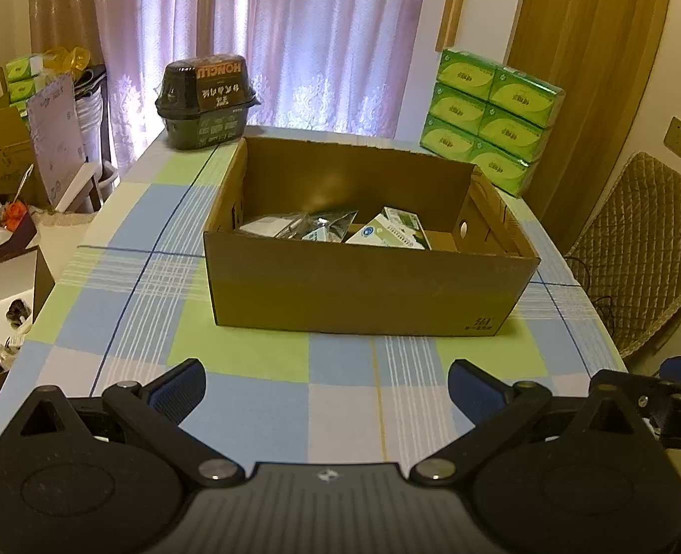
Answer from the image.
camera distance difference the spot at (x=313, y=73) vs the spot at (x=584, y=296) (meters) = 0.928
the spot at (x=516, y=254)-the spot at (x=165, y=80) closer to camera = spot at (x=516, y=254)
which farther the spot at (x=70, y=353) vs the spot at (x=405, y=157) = spot at (x=405, y=157)
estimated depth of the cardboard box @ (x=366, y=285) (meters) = 0.350
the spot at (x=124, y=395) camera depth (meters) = 0.081
